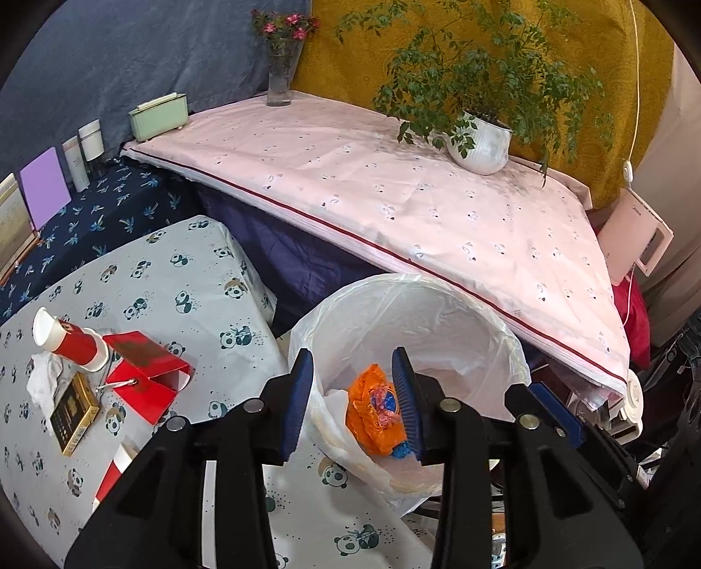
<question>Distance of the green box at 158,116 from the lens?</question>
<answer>532 millimetres</answer>
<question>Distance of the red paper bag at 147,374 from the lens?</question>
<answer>169 millimetres</answer>
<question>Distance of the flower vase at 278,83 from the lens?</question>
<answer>783 millimetres</answer>
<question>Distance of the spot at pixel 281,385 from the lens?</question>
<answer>92 millimetres</answer>
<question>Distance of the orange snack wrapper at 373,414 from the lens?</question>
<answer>357 millimetres</answer>
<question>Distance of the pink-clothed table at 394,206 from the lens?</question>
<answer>397 millimetres</answer>
